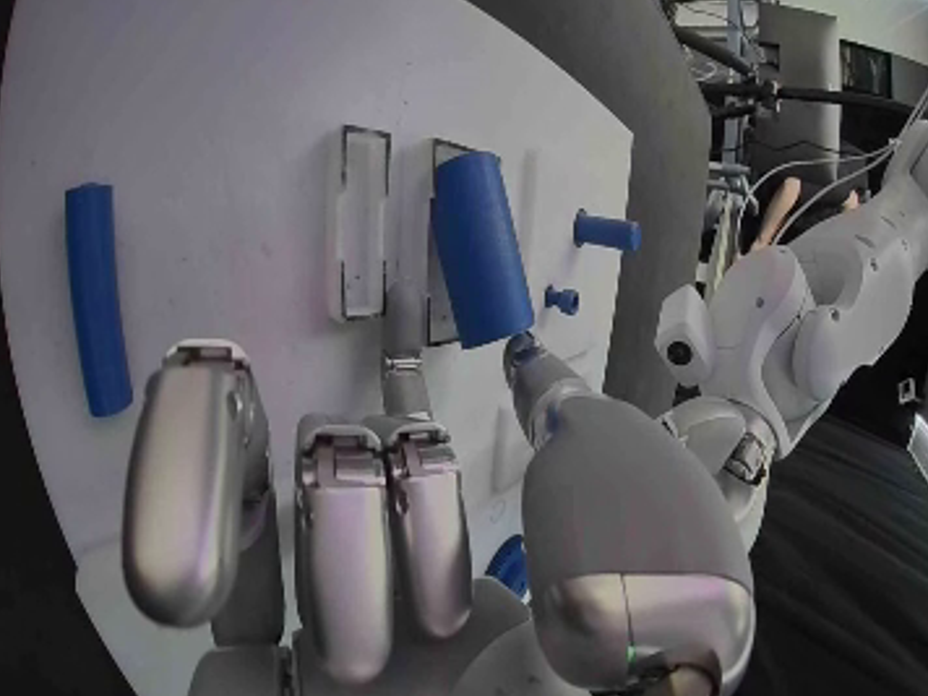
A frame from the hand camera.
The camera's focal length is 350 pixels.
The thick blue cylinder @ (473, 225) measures 1.2 inches across.
